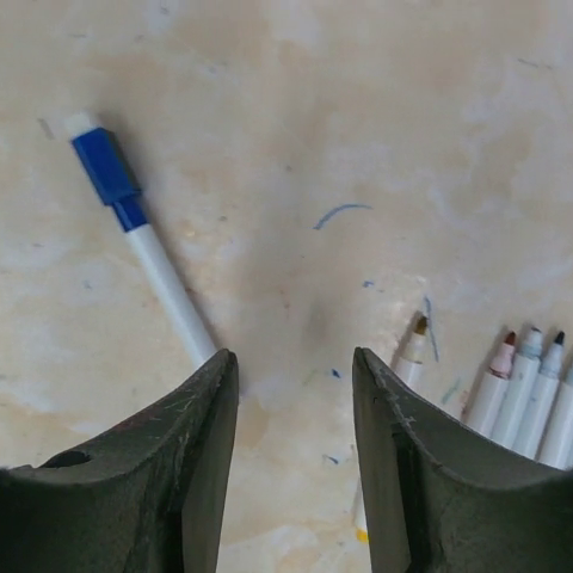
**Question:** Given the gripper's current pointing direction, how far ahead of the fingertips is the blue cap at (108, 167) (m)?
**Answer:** 0.056 m from the fingertips.

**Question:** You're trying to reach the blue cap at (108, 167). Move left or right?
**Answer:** My answer: left.

